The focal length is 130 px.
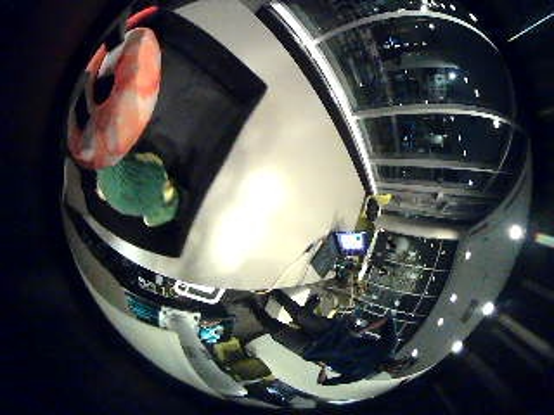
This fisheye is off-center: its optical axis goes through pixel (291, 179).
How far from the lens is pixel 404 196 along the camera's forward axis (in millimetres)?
2961

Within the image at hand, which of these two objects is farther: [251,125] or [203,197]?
[251,125]

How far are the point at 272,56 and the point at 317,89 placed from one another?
161.0 centimetres

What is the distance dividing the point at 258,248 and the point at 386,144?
15.017ft

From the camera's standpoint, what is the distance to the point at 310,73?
1.56 metres

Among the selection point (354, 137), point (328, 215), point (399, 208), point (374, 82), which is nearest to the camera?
point (328, 215)

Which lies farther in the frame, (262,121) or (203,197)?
(262,121)

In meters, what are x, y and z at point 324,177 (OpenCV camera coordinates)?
(0.165, 0.023, 0.702)

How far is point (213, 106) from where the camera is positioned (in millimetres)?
291

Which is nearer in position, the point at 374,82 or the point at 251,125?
the point at 251,125

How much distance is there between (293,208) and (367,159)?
8.343 feet

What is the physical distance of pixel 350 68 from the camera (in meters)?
2.06

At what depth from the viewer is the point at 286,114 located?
484 millimetres

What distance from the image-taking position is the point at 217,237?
328mm

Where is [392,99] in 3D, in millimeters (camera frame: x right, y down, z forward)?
(2256, -1700, 2285)

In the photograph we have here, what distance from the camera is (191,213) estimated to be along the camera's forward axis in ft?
0.63

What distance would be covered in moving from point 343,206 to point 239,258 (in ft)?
2.53

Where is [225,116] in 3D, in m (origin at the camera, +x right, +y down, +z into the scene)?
(-0.189, -0.156, 0.318)

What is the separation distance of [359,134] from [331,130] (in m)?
1.71

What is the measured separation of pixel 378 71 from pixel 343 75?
1282 mm

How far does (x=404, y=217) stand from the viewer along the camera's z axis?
12.744 ft

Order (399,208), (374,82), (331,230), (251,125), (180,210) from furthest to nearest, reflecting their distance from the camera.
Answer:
(399,208) → (374,82) → (331,230) → (251,125) → (180,210)

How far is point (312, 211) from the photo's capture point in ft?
2.12
